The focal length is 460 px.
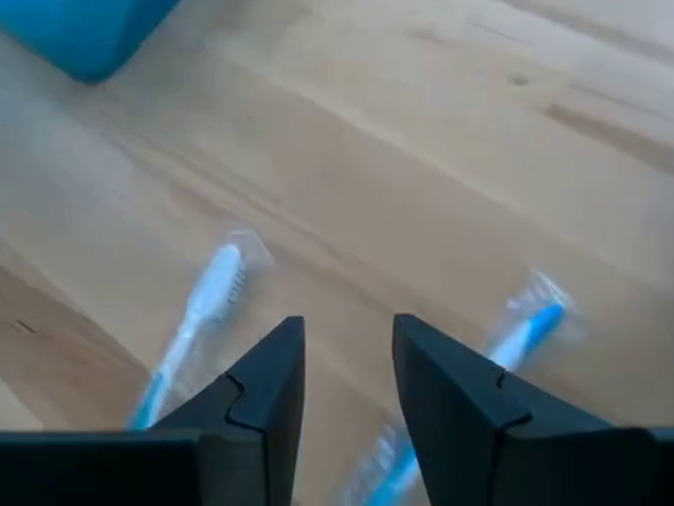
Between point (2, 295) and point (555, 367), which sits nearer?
point (555, 367)

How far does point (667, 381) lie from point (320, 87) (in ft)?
0.574

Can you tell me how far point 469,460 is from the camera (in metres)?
0.067

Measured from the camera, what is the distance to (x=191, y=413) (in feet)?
0.198

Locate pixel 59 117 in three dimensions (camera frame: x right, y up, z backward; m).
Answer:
(-0.141, 0.069, -0.223)

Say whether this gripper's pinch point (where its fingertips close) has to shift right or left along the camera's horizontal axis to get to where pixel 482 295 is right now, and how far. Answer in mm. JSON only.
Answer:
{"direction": "right", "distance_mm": 49}

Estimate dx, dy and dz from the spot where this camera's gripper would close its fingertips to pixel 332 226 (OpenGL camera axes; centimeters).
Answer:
(-0.7, 2.9, -7.8)

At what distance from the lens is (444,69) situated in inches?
8.02

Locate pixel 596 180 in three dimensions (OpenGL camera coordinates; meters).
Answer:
(0.100, 0.028, -0.180)

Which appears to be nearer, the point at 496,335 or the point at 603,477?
the point at 603,477

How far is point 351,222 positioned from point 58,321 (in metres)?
0.133

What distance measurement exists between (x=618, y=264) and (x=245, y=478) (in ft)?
0.544

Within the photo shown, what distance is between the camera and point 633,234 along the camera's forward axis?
0.566 ft

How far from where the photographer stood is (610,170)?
181 mm

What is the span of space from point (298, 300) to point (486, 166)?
0.305 feet

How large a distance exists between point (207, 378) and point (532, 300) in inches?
4.95

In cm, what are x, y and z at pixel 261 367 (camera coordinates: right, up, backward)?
(-1.3, -1.9, -7.6)

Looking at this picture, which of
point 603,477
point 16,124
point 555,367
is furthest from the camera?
point 16,124

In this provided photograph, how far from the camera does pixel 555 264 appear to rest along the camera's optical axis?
0.566 ft

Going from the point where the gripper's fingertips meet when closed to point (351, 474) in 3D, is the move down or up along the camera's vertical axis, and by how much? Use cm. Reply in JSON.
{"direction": "down", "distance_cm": 5.9}

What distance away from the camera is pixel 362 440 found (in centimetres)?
16.2

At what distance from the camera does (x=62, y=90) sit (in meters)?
0.228

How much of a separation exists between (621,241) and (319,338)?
4.61 inches

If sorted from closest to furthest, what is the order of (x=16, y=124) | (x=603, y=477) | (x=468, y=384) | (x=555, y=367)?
(x=603, y=477) < (x=468, y=384) < (x=555, y=367) < (x=16, y=124)

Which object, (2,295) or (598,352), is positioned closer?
(598,352)

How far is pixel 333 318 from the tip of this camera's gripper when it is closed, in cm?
6.7

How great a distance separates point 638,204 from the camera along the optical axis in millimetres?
176
